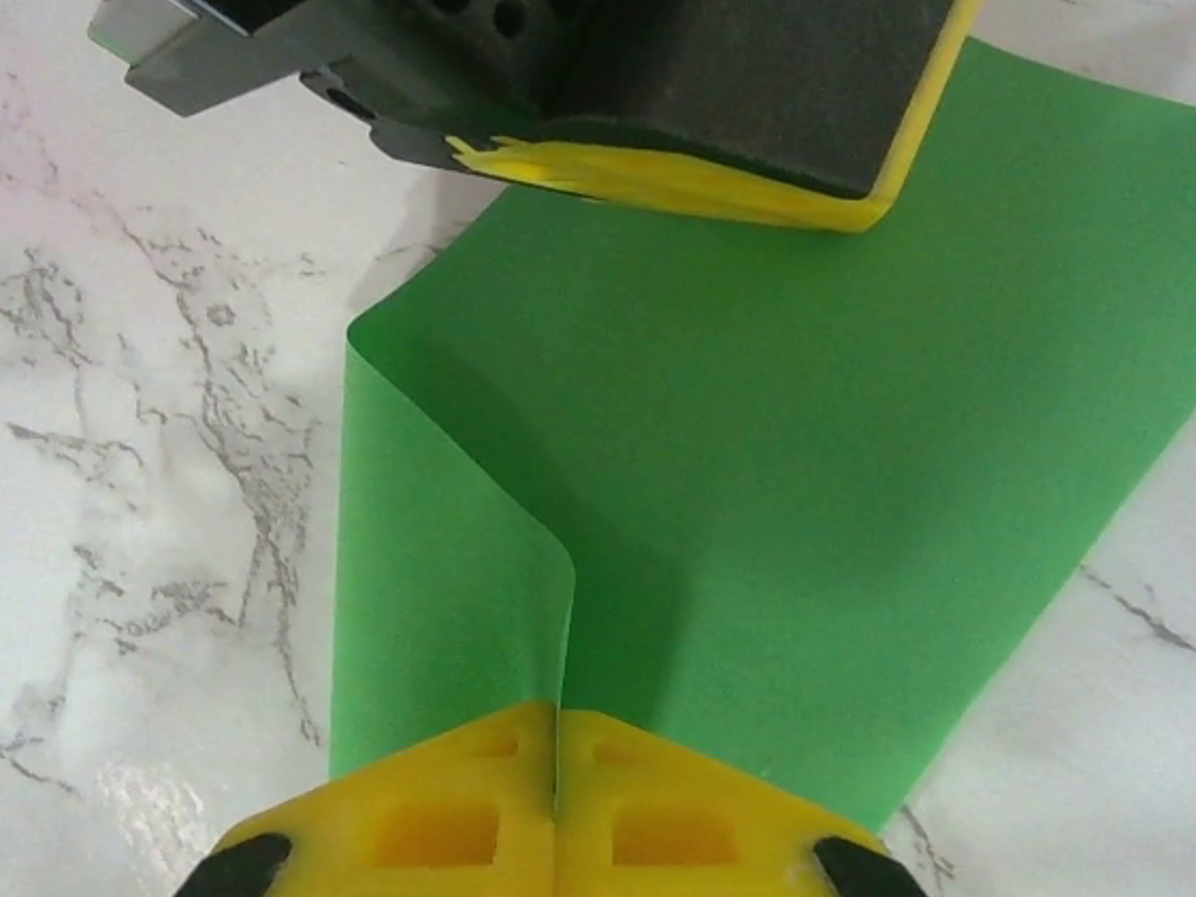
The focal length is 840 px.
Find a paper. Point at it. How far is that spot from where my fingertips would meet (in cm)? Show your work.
Where the fingertips would meet: at (557, 752), depth: about 9.3 cm
Paper: at (819, 463), depth: about 10.8 cm
Forward = object depth - fingertip depth = 10.8 - 9.3 = 1.5 cm
Right of the fingertips: about 3.4 cm
Down from the fingertips: about -3.2 cm
Distance = sqrt(forward^2 + right^2 + down^2) = sqrt(1.5^2 + 3.4^2 + (-3.2)^2) = 4.9 cm
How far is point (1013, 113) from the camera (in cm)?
12.0
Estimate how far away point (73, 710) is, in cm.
12.3
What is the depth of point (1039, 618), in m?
0.100
